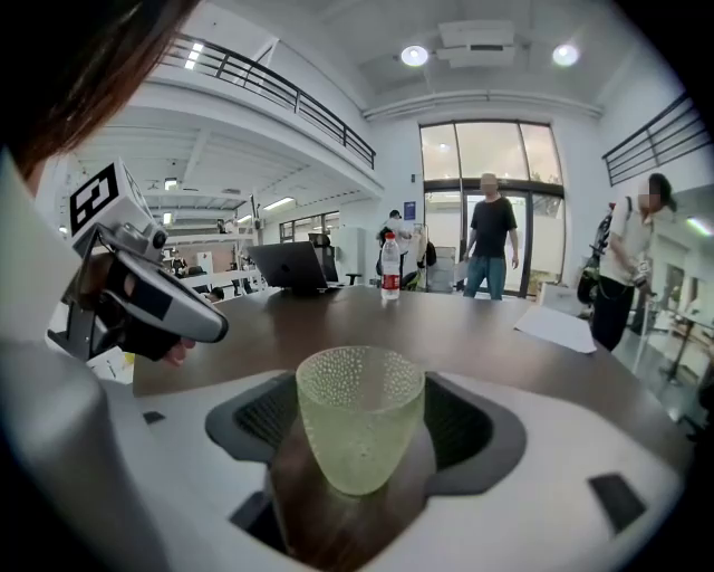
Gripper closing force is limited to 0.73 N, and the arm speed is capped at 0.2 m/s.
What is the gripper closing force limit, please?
0.73 N
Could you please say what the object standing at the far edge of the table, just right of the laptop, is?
It is a clear plastic bottle with a red cap and a red label.
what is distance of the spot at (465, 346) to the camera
0.27 m
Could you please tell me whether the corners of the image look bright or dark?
Dark, nearly black
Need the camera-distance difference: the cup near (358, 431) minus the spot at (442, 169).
-3.12 m
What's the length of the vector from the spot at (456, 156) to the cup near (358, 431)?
4.78 m
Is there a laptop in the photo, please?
Yes, there is.
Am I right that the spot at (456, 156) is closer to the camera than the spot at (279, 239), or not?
yes
